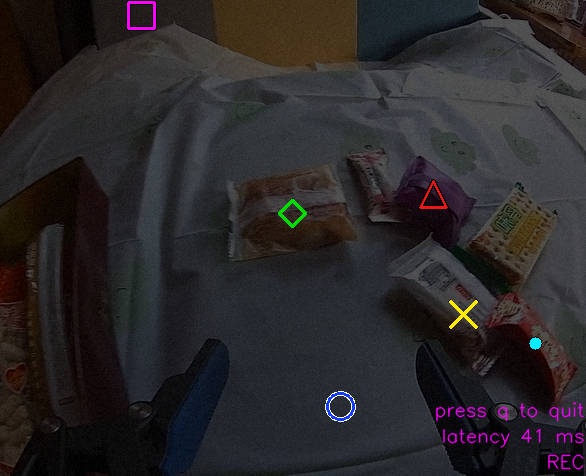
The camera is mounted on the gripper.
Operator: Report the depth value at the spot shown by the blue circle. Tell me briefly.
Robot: The spot shown by the blue circle sits about 6.4 inches away.
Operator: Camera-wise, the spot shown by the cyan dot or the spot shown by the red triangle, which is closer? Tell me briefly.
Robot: It looks like the spot shown by the cyan dot is nearer.
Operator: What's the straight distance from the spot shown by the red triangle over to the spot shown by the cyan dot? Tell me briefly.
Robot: My estimate is 4.8 inches.
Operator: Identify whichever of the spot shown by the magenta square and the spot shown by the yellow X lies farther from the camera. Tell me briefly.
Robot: I'd go with the spot shown by the magenta square.
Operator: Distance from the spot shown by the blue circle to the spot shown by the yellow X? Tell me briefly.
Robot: roughly 3.6 inches
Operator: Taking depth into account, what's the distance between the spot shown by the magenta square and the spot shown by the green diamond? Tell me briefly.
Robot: About 34.7 inches, straight-line.
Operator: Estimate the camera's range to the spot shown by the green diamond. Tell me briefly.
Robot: Estimated at 8.7 inches.
